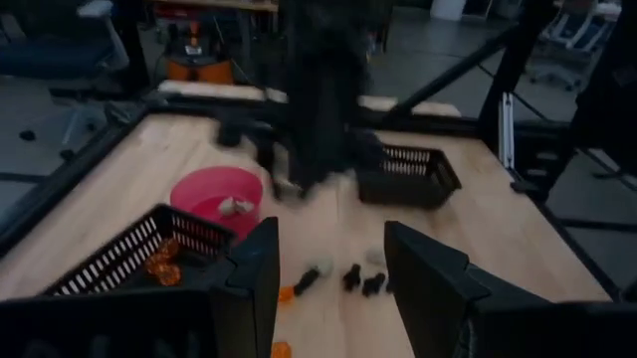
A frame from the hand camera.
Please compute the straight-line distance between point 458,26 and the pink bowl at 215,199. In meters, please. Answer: Around 5.900 m.
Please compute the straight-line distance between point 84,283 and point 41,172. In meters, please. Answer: Around 1.976 m.
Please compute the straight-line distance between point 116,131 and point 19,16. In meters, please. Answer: Around 2.124 m.
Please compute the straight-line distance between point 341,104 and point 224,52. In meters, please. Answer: Around 2.544 m.
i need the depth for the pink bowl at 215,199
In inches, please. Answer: The pink bowl at 215,199 sits about 18.1 in away.
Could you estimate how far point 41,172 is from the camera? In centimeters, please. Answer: It's roughly 176.6 cm from the lens.
